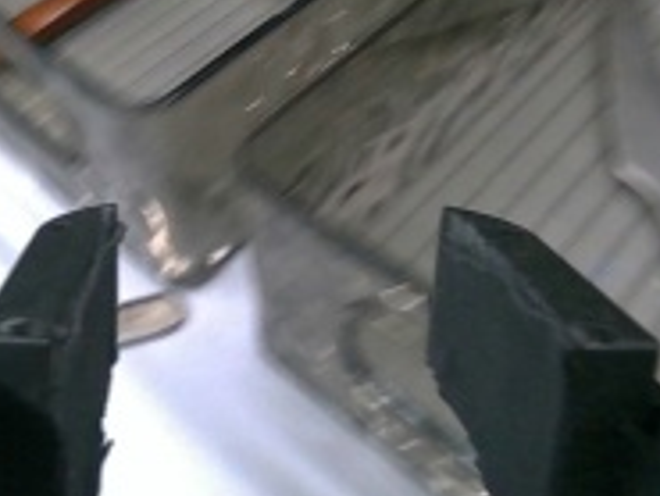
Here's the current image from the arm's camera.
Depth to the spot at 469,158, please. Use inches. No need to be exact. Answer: The camera is 10 in from the spot at 469,158.
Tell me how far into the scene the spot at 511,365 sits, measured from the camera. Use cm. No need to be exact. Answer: Depth: 9 cm.
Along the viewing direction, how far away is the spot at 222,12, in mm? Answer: Maybe 299 mm.
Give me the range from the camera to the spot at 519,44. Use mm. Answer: Estimated at 274 mm.
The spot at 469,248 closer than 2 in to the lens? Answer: nope
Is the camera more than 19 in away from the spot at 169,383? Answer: nope
